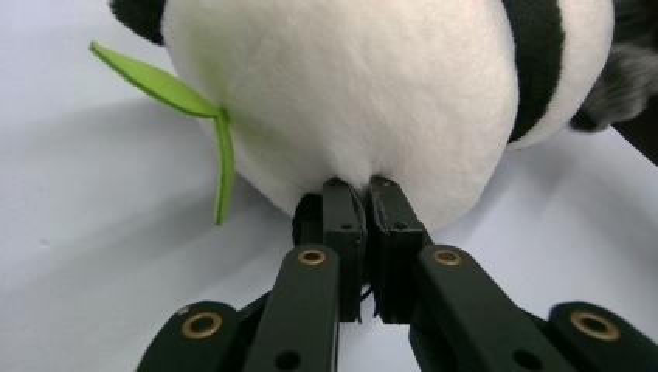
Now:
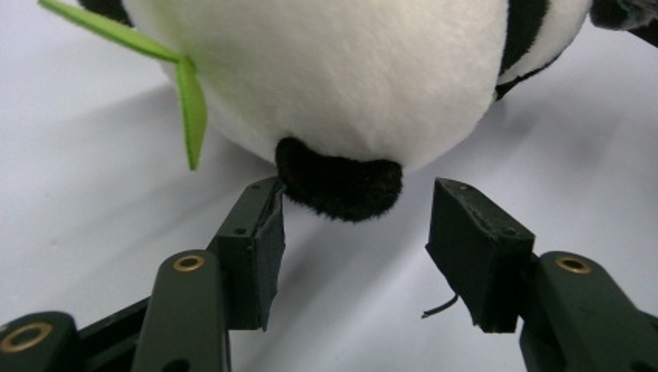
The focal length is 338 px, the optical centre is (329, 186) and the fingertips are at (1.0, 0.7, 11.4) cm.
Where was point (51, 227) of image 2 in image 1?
[42, 228]
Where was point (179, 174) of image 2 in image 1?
[178, 192]
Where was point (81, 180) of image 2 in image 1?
[77, 183]
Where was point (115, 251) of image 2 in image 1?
[110, 265]
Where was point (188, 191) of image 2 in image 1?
[184, 212]
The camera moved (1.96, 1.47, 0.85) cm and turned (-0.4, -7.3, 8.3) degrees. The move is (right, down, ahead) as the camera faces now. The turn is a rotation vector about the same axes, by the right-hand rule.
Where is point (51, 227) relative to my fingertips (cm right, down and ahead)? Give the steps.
Same point in image 1: (42, 228)
Lens distortion: small
Corrected for the turn = (42, 228) rotated by (0.4, 7.3, -8.3) degrees = (117, 256)
Disparity in x = 117 − 51 = 66 px
Pixels from centre = 117 − 329 = -212 px
Depth = (focal length × move right − pixels from centre × move ahead) / disparity = (338 × 1.96 − (-212) × 0.85) / 66 = (662.48 − (-180.2)) / 66 = 842.68 / 66 = 12.8 cm
Right of the camera = (x − centre x) × depth / focal length = (51 − 329) × 12.8 / 338 = -10.5 cm
Down from the camera = (y − centre y) × depth / focal length = (227 − 186) × 12.8 / 338 = 1.6 cm
Offset = (right, down, depth) − fingertips = (-10.5, 1.6, 12.8) − (1.0, 0.7, 11.4) = (-11.5, 0.9, 1.4) cm
Between the fingers? no
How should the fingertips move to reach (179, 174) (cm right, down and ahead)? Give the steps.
Same point in image 1: (178, 192)
Lens distortion: small
Corrected for the turn = (178, 192) rotated by (0.4, 7.3, -8.3) degrees = (229, 207)
Disparity in x = 229 − 179 = 50 px
Pixels from centre = 229 − 329 = -100 px
Depth = (focal length × move right − pixels from centre × move ahead) / disparity = (338 × 1.96 − (-100) × 0.85) / 50 = (662.48 − (-85)) / 50 = 747.48 / 50 = 14.9 cm
Right of the camera = (x − centre x) × depth / focal length = (179 − 329) × 14.9 / 338 = -6.6 cm
Down from the camera = (y − centre y) × depth / focal length = (174 − 186) × 14.9 / 338 = -0.5 cm
Offset = (right, down, depth) − fingertips = (-6.6, -0.5, 14.9) − (1.0, 0.7, 11.4) = (-7.6, -1.2, 3.5) cm
Between the fingers? no
